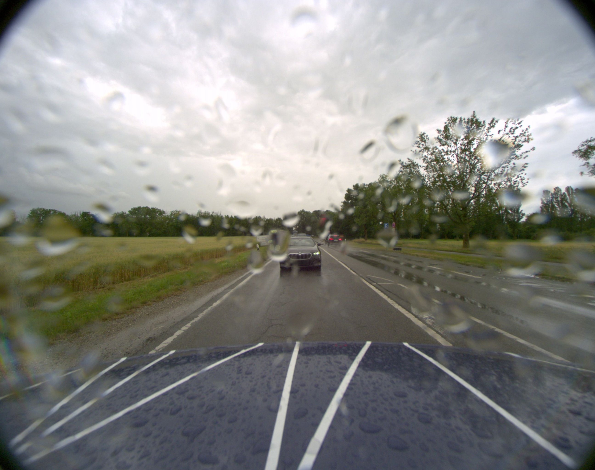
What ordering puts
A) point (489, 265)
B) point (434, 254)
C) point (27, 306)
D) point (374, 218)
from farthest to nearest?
point (374, 218) > point (434, 254) > point (489, 265) > point (27, 306)

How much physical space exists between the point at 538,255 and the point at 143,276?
25.1 m

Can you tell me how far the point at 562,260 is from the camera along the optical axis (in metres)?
13.5

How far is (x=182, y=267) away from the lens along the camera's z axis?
12.3 metres

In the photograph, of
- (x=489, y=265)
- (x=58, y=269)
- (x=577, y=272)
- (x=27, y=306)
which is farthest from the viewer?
(x=489, y=265)

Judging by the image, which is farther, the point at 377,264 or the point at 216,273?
the point at 377,264

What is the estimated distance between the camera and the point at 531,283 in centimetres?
757

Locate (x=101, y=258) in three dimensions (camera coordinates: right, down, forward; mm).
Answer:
(-9443, 1032, 9996)

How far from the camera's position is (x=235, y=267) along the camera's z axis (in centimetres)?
1013

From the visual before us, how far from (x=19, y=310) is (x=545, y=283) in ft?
52.9

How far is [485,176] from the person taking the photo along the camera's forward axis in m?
21.1

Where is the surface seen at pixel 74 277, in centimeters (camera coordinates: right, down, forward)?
(-714, 127, 664)

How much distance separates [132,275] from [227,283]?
4.90 metres

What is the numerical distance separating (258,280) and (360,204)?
4384cm

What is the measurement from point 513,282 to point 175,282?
40.0 ft

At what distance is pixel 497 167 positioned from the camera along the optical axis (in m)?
20.8

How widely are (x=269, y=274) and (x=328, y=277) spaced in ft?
8.54

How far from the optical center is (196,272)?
30.9 feet

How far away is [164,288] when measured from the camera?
21.5 feet

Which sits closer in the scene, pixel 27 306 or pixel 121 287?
pixel 27 306

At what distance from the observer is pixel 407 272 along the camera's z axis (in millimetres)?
8863

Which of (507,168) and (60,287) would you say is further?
(507,168)

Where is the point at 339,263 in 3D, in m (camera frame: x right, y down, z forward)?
(2.35, 1.48, 12.02)
